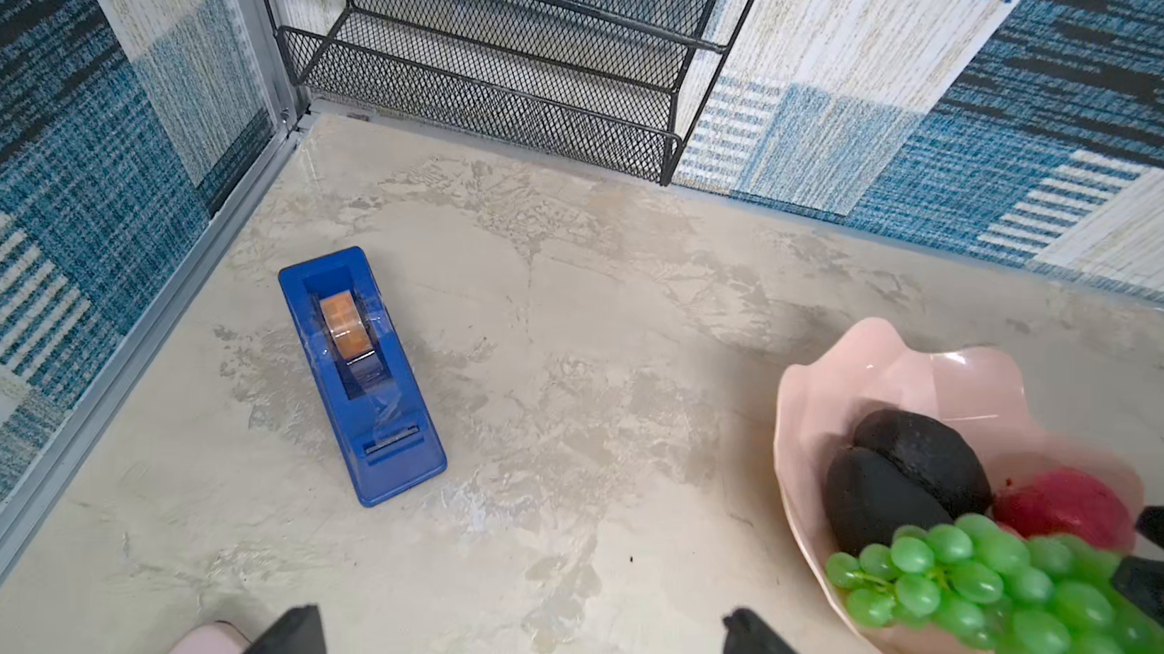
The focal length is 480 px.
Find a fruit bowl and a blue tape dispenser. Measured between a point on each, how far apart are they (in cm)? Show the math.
Fruit bowl: at (963, 386), depth ≈ 35.8 cm
Blue tape dispenser: at (359, 366), depth ≈ 30.7 cm
Difference in the image plane ≈ 43.8 cm
Depth difference = 35.8 − 30.7 = 5.1 cm
Distance = √(difference in the image plane² + depth difference²) = √(43.8² + 5.1²) = 44.1 cm
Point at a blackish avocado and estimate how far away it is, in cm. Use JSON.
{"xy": [925, 448], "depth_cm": 31.9}
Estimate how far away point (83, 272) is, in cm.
35.7
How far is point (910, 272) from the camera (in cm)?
48.7
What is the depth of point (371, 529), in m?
0.307
